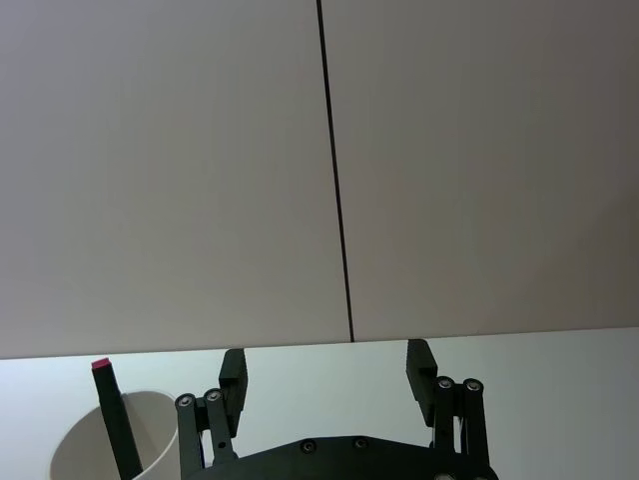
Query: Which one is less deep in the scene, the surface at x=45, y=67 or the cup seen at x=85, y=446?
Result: The cup seen at x=85, y=446
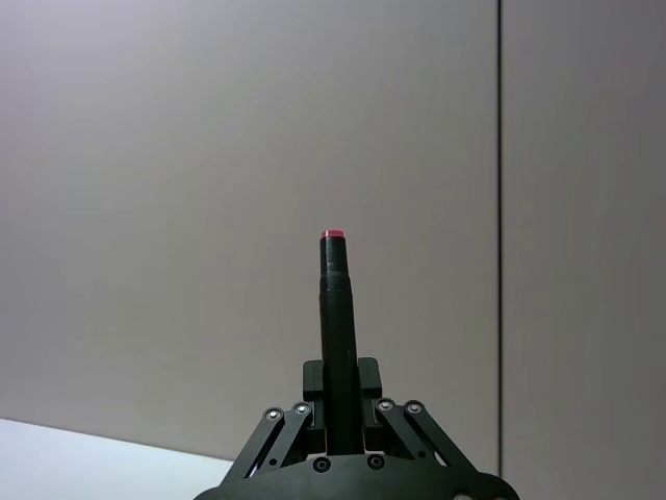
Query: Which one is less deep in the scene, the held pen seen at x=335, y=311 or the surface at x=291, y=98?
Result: The held pen seen at x=335, y=311
